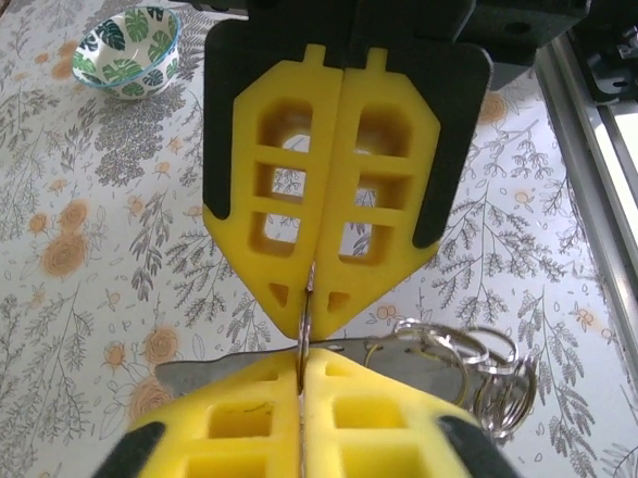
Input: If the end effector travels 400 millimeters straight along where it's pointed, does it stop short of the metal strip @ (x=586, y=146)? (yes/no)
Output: No
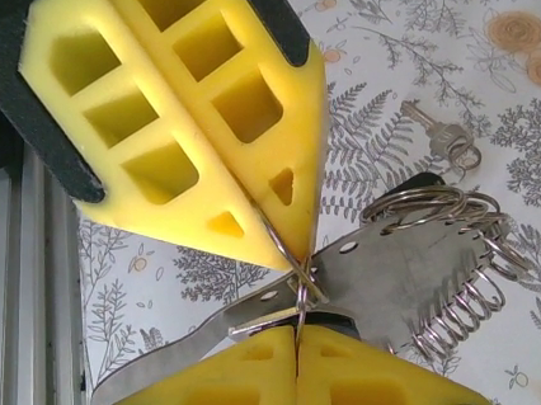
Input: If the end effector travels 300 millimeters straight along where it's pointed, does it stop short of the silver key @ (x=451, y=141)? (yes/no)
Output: No
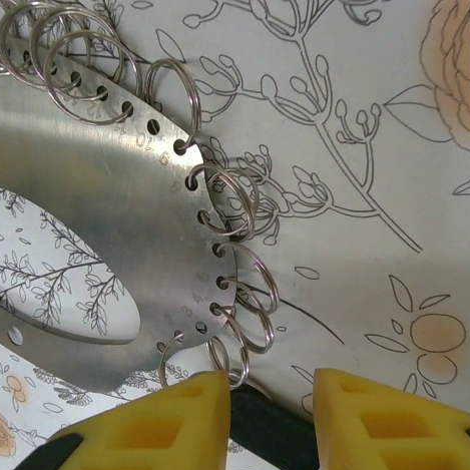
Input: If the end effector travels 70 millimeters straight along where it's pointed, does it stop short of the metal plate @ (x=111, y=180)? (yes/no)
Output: No
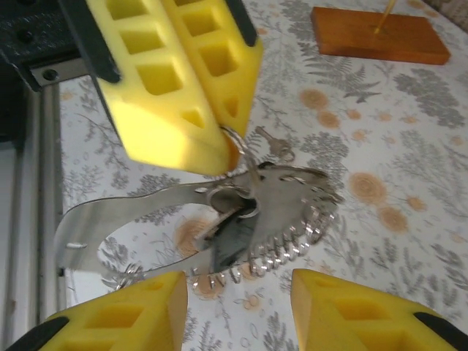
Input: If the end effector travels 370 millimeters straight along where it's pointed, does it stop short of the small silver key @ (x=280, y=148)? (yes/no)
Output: No
